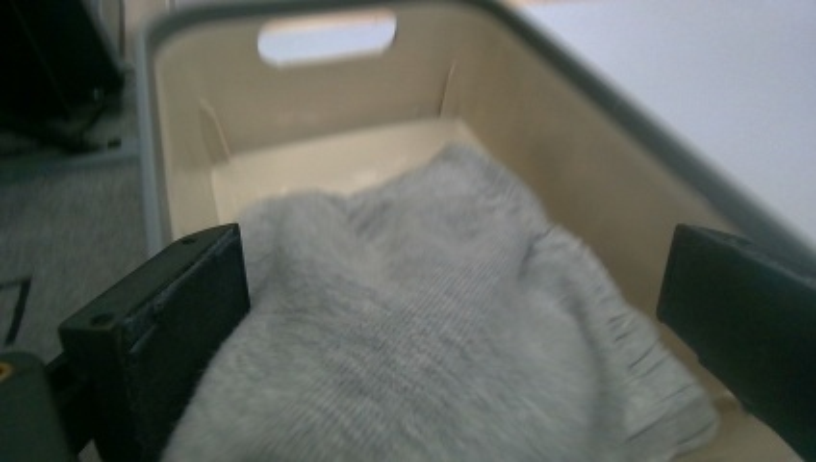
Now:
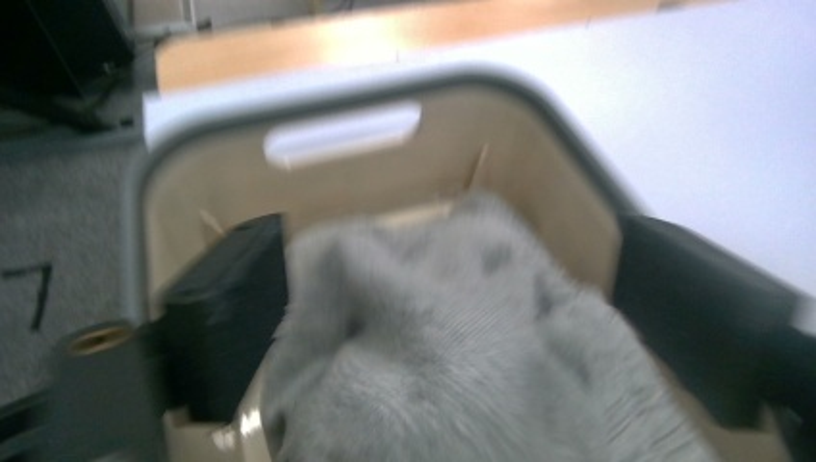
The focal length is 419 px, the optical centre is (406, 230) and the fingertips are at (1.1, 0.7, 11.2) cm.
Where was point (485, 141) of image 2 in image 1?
[456, 54]
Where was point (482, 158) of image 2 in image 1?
[453, 73]
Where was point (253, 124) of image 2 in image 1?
[247, 16]
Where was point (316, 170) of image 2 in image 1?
[303, 73]
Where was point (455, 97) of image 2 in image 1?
[426, 7]
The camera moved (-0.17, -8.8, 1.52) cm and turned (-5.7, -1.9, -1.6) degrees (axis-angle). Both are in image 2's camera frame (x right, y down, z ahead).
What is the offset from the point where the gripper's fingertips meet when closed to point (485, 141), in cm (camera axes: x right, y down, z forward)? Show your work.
In image 1: (456, 54)
Lens distortion: small
Without the rotation = (456, 54) rotated by (5.7, 1.9, 1.6) degrees = (479, 3)
Disparity in y = 3 - 141 = -138 px
Pixels from centre = 3 - 230 = -227 px
Depth = (focal length · move down - pixels from centre · move ahead) / disparity = (419 · (-8.8) - (-227) · 1.52) / (-138) = (-3687.2 - (-345.04)) / (-138) = -3342.16 / (-138) = 24.2 cm
Right of the camera = (x - centre x) · depth / focal length = (485 - 406) · 24.2 / 419 = 4.6 cm
Down from the camera = (y - centre y) · depth / focal length = (141 - 230) · 24.2 / 419 = -5.1 cm
Offset = (right, down, depth) - fingertips = (4.6, -5.1, 24.2) - (1.1, 0.7, 11.2) = (3.5, -5.8, 13.0) cm
Would the fingertips close on that exact spot? no
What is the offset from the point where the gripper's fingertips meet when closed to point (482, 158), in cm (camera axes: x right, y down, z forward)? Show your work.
In image 1: (453, 73)
Lens distortion: small
Without the rotation = (453, 73) rotated by (5.7, 1.9, 1.6) degrees = (475, 24)
Disparity in y = 24 - 158 = -134 px
Pixels from centre = 24 - 230 = -206 px
Depth = (focal length · move down - pixels from centre · move ahead) / disparity = (419 · (-8.8) - (-206) · 1.52) / (-134) = (-3687.2 - (-313.12)) / (-134) = -3374.08 / (-134) = 25.2 cm
Right of the camera = (x - centre x) · depth / focal length = (482 - 406) · 25.2 / 419 = 4.6 cm
Down from the camera = (y - centre y) · depth / focal length = (158 - 230) · 25.2 / 419 = -4.3 cm
Offset = (right, down, depth) - fingertips = (4.6, -4.3, 25.2) - (1.1, 0.7, 11.2) = (3.5, -5.0, 14.0) cm
Would the fingertips close on that exact spot? no
